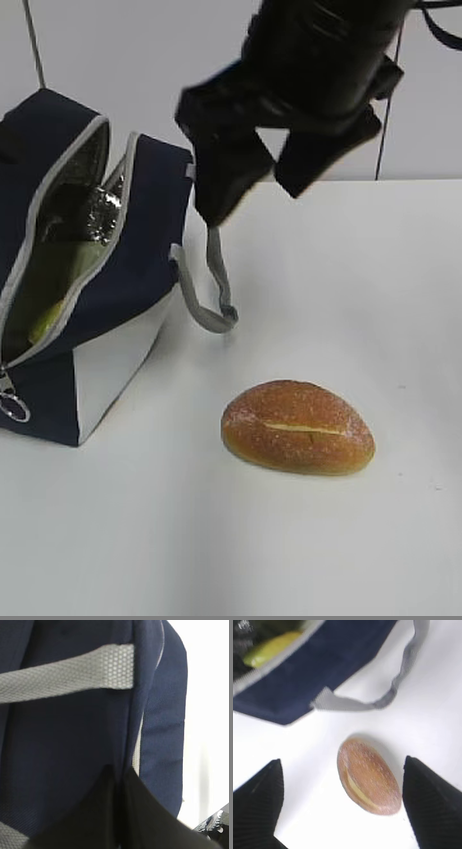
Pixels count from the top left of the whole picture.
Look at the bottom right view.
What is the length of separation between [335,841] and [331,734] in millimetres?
162

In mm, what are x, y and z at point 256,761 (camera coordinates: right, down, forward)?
(-146, 44, 377)

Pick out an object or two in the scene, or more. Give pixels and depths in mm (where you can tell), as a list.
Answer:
- banana (269, 648)
- bread (368, 776): 292 mm

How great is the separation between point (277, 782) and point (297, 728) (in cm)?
26.0

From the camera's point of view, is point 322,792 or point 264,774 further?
point 322,792

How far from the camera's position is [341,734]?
35.3 cm

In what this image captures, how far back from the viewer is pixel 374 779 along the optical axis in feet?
0.952

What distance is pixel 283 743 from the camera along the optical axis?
0.368 meters

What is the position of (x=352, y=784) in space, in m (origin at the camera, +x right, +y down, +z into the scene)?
(0.006, 0.064, 0.304)

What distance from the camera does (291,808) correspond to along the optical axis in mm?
371

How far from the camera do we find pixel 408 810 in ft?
0.371

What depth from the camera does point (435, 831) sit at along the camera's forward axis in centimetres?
8.6

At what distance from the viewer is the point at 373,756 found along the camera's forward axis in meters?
0.305

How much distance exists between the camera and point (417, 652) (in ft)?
1.084

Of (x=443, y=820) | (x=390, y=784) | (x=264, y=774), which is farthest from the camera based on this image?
(x=390, y=784)

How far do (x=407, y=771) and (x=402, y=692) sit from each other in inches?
9.51

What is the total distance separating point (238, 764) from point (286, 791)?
9.1cm

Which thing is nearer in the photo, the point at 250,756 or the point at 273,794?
the point at 273,794
